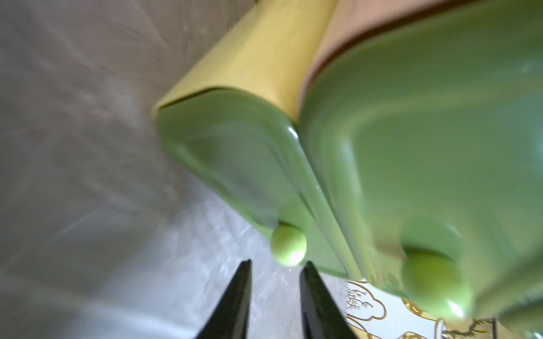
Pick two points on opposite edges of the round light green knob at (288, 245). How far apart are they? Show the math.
Real span ≈ 2.3 cm
Edges: (270, 241), (306, 250)
Apparent span = √((306 - 270)² + (250 - 241)²) = 37 px
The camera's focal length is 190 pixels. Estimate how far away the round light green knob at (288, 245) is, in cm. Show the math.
Depth = focal length × real span / apparent span = 190 × 2.3 / 37 = 11.8 cm
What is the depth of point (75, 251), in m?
0.071
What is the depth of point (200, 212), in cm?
11.4
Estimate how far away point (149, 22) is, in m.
0.092
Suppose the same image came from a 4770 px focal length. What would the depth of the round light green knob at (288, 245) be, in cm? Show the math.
Depth = focal length × real span / apparent span = 4770 × 2.3 / 37 = 296.5 cm
